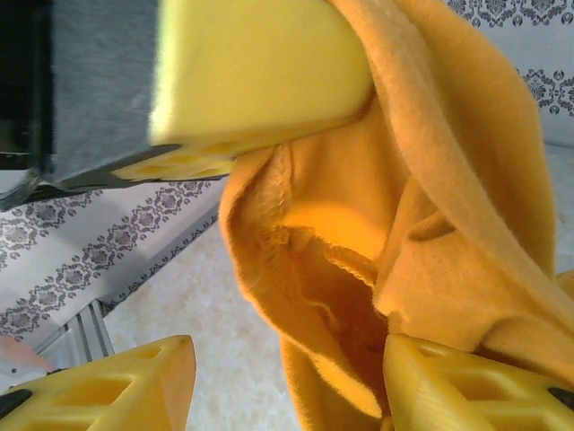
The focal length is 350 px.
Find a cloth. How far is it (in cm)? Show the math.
Location: (455, 246)
Edges: (227, 242), (547, 176)
Size in pixels = √((547 - 227)² + (242 - 176)²) = 327 px
Actual size ≈ 6.9 cm
Distance from the camera = focal length × actual size / size in pixels = 350 × 6.9 / 327 = 7.4 cm
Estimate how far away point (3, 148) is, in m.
0.089
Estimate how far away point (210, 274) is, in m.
0.651
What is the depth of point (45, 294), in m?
0.676
